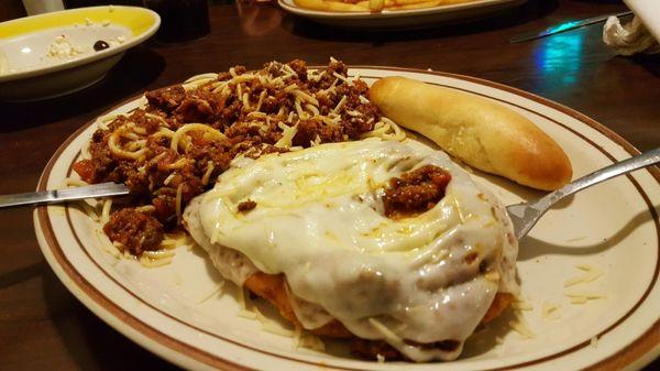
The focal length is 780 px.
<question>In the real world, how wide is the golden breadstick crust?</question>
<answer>I'd put it at 3.7 cm.</answer>
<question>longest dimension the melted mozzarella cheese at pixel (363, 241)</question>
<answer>14.0 cm, roughly.</answer>
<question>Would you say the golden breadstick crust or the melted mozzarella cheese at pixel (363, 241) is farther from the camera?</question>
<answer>Probably the golden breadstick crust.</answer>
